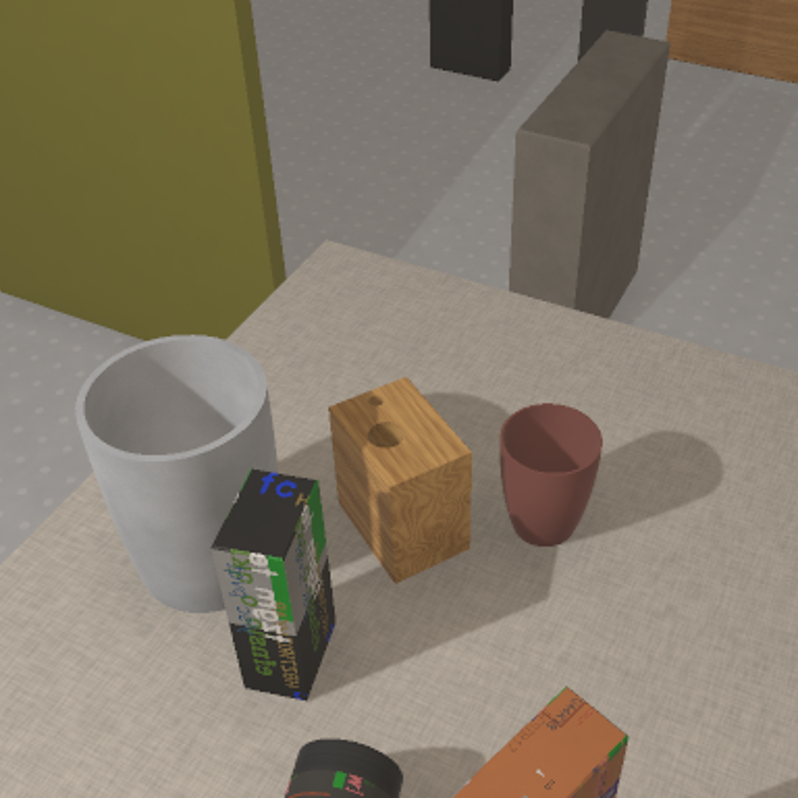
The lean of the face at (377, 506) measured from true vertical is 0°.
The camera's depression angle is 42°.
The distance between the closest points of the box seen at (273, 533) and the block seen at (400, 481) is 0.040 m.
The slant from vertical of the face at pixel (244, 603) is 0°.
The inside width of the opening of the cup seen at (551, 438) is 0.052 m.
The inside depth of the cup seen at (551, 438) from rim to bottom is 0.066 m.
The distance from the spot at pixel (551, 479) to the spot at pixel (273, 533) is 0.159 m.
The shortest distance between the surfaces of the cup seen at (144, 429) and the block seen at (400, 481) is 0.035 m.
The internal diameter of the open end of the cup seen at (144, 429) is 0.084 m.
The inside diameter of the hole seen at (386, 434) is 0.020 m.
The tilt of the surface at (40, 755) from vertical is 90°.
